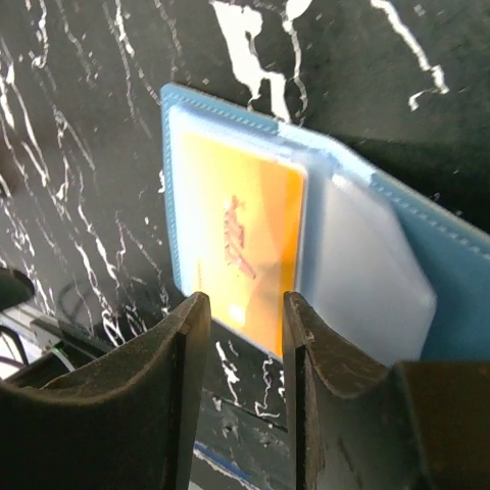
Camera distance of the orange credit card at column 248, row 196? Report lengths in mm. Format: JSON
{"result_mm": 154}
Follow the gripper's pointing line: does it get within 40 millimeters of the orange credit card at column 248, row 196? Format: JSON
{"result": true}
